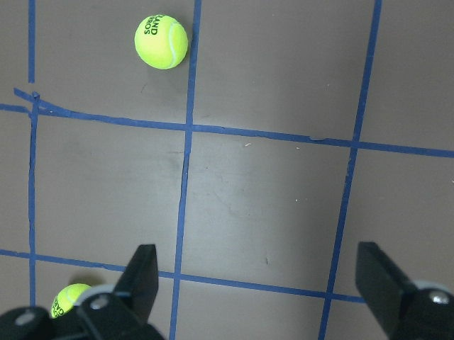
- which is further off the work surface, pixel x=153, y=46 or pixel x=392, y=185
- Pixel x=153, y=46 is higher.
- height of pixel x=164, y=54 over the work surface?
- It's 56 mm up.
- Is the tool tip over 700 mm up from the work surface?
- no
